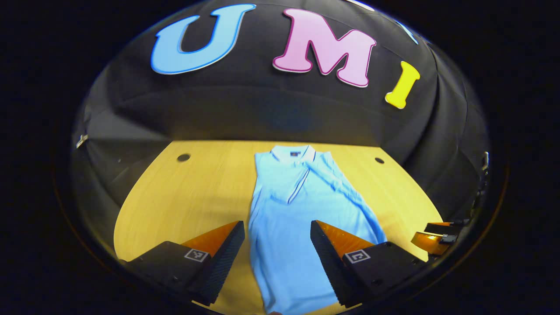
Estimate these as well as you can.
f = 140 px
### Where in the image can you see the light blue polo shirt? Write unknown for anything that's not in the picture.
(x=297, y=205)

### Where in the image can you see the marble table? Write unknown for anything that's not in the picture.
unknown

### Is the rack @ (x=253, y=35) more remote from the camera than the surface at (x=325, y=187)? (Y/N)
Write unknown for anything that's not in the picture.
unknown

### does the surface at (x=239, y=210) exceed 5.9 inches in distance from the camera
(Y/N)
Y.

### Do you have the wooden table in sight? (Y/N)
Y.

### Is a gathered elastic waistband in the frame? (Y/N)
N.

